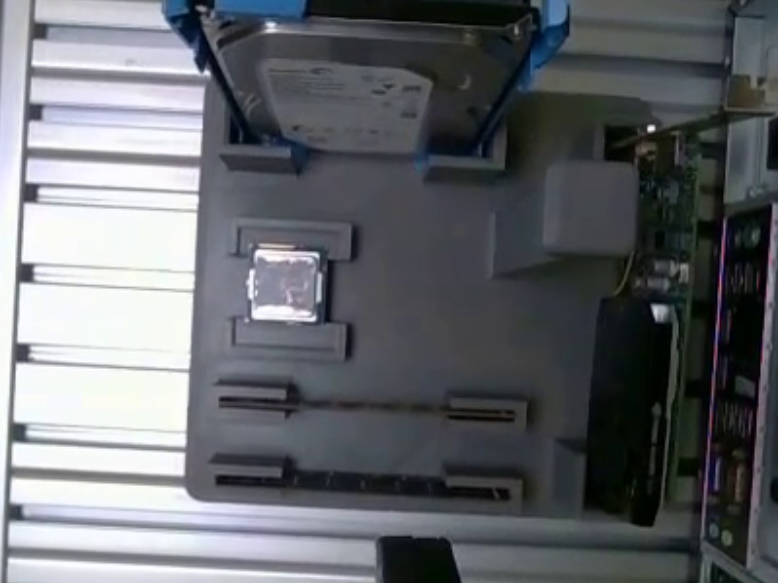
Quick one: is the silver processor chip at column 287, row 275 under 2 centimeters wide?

Nope.

